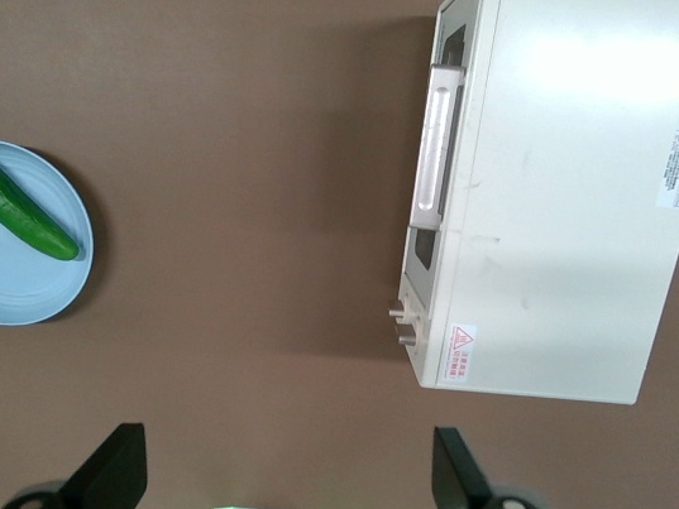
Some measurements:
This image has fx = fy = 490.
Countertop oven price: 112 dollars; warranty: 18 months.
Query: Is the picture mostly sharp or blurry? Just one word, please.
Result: Sharp
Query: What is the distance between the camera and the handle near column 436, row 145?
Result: The distance from the camera to the handle near column 436, row 145 is 40.1 cm.
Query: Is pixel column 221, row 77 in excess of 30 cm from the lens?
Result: yes
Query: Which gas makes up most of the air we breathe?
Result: Nitrogen makes up most of the air, at about 78 percent.
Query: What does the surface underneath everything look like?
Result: A plain, smooth brown surface
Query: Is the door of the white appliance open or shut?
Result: The door of the white appliance looks shut.
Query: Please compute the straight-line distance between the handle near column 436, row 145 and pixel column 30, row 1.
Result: The vector from the handle near column 436, row 145 to pixel column 30, row 1 has a length of 47.7 cm.
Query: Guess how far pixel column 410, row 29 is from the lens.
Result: In this image, the depth of pixel column 410, row 29 is roughly 55.4 cm.
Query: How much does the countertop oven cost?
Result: The countertop oven costs 112 dollars.
